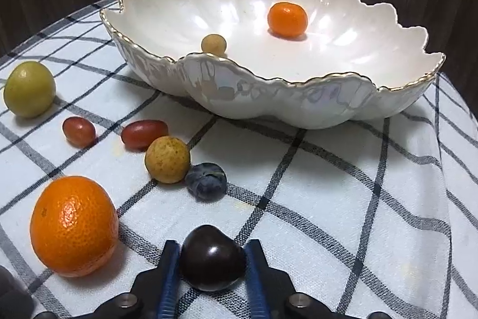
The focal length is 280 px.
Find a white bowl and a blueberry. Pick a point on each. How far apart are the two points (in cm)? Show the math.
White bowl: at (356, 65), depth ≈ 22.9 cm
Blueberry: at (206, 181), depth ≈ 14.4 cm
Difference across the image ≈ 18.0 cm
Depth difference = 22.9 − 14.4 = 8.5 cm
Straight-line distance = √(difference across the image² + depth difference²) = √(18.0² + 8.5²) = 19.9 cm
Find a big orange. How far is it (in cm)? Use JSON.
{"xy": [73, 221], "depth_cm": 10.0}
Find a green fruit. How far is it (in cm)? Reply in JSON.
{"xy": [29, 91], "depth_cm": 17.7}
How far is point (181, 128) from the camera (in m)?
0.19
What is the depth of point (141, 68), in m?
0.15
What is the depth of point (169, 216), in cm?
14.3
